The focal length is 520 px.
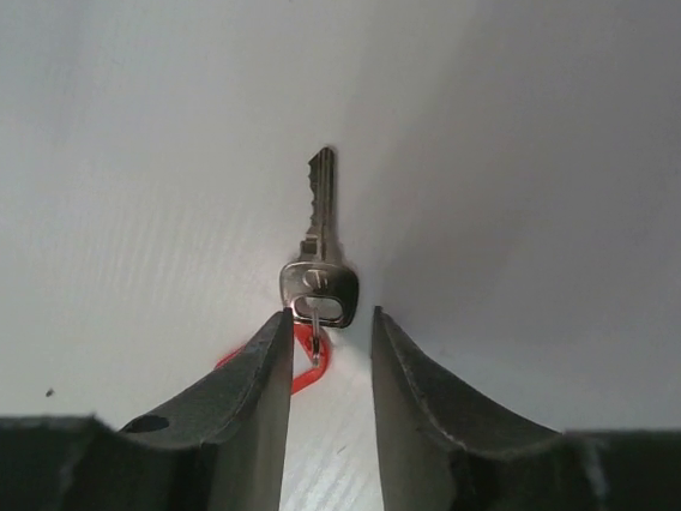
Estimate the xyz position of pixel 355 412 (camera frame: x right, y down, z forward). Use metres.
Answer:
(0.005, 0.050, 0.163)

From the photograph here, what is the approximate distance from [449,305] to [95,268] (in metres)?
0.13

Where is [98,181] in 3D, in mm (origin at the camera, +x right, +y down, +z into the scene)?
(-86, -26, 184)

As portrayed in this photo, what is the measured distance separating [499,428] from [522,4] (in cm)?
10.1

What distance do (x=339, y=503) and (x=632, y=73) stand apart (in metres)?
0.15

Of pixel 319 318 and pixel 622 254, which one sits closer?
pixel 622 254

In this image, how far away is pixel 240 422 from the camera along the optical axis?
7.4 centimetres

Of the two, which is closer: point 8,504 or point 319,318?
point 8,504

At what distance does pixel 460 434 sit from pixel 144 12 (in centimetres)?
15.8

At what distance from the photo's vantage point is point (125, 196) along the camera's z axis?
0.18m

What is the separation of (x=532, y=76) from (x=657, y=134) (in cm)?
3.2

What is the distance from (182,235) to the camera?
175mm

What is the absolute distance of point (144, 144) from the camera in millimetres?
173

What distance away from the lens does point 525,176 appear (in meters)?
0.13

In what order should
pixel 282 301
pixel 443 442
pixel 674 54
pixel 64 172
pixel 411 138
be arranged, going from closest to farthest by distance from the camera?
pixel 443 442
pixel 674 54
pixel 411 138
pixel 282 301
pixel 64 172

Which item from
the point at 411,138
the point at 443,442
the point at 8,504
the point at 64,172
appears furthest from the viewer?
the point at 64,172

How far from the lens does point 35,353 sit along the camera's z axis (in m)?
0.22

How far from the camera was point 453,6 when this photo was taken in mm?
130

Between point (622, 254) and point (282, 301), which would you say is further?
point (282, 301)

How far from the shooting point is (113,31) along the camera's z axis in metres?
0.17

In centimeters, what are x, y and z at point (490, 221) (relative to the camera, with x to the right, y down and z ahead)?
(4.0, -0.9, 13.7)

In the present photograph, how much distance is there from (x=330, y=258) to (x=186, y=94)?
0.228 ft

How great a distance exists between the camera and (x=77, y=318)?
0.20 meters
